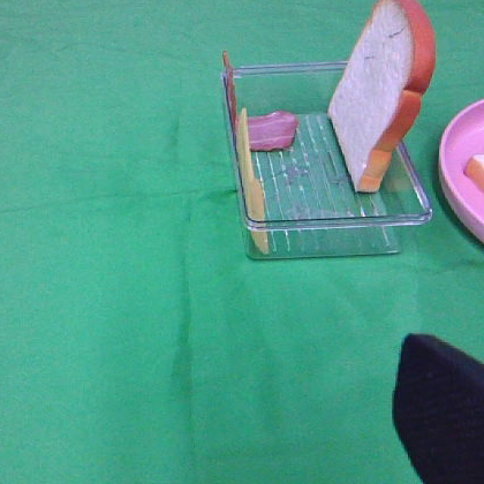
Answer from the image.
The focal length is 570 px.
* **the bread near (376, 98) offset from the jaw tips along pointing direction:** 349 millimetres
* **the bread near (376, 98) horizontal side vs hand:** right
